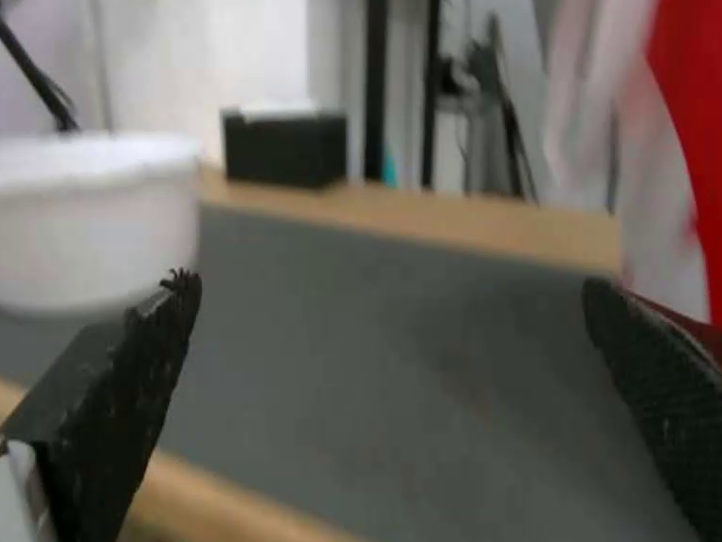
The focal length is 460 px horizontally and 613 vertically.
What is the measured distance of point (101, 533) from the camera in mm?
81

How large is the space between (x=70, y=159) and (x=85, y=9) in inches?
25.64

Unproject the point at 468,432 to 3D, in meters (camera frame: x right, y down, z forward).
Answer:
(0.072, 0.081, 0.304)

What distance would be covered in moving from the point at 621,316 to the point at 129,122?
1.191 meters

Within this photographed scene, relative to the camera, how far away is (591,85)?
241 mm

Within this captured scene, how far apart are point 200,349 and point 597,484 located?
305 millimetres

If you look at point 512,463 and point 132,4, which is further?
point 132,4

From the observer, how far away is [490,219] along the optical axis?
2.284 ft

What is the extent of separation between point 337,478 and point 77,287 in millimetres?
292

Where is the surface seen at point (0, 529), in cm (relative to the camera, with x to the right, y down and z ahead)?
(-5.0, 2.7, 6.2)

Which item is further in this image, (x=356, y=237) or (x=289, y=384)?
(x=356, y=237)

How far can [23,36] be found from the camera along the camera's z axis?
1092mm

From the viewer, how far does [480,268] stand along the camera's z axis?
0.536m

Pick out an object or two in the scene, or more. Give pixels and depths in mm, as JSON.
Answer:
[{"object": "bowl", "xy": [72, 217], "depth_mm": 387}]

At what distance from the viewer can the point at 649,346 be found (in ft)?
0.329

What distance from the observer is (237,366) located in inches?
14.44

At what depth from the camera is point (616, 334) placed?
11.3cm

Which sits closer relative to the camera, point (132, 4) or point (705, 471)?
point (705, 471)
